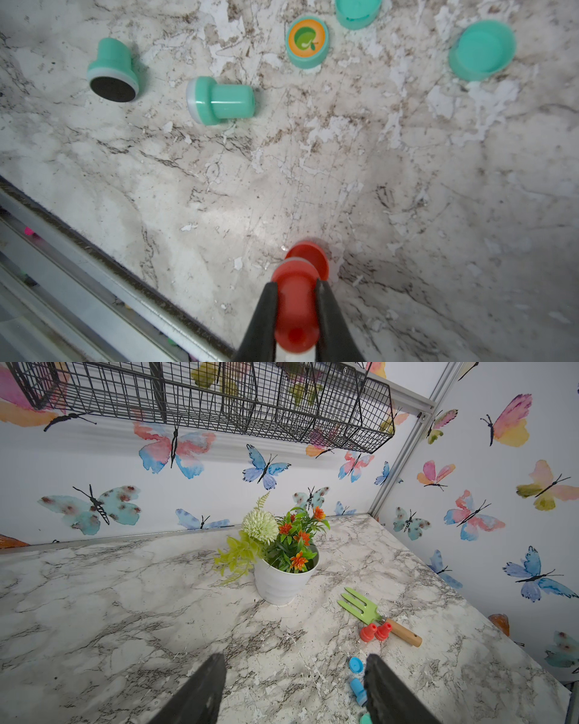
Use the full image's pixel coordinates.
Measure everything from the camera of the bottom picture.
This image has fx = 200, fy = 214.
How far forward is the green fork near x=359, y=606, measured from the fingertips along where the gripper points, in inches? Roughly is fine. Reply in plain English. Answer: Only counting the approach direction, the green fork near x=359, y=606 is forward of the fingertip plane by 12 inches.
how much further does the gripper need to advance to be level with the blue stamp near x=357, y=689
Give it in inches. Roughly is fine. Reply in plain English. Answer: Depth-wise, along the approach, the blue stamp near x=357, y=689 lies in front of the fingers by 6 inches.
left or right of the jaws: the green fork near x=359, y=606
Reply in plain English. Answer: For alignment with the green fork near x=359, y=606, the direction of travel is right.
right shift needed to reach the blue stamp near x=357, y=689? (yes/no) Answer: Yes
